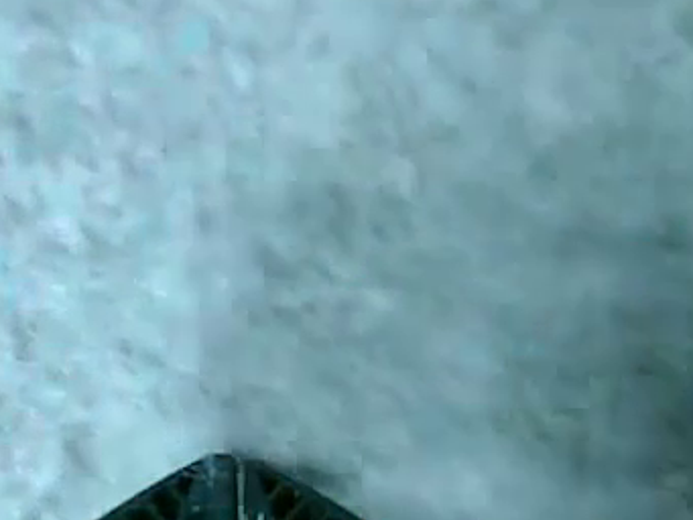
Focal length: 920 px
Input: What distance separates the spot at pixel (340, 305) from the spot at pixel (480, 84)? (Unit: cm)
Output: About 3.0 centimetres
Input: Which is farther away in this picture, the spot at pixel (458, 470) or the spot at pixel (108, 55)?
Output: The spot at pixel (458, 470)
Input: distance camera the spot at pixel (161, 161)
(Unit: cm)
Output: About 10.6 centimetres
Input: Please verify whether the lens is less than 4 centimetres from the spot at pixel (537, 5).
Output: No
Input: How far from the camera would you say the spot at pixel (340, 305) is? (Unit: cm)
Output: About 11.3 centimetres
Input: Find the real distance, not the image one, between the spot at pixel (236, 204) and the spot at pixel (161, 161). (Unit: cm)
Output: About 1.0 centimetres
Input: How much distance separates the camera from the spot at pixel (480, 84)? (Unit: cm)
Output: About 10.6 centimetres
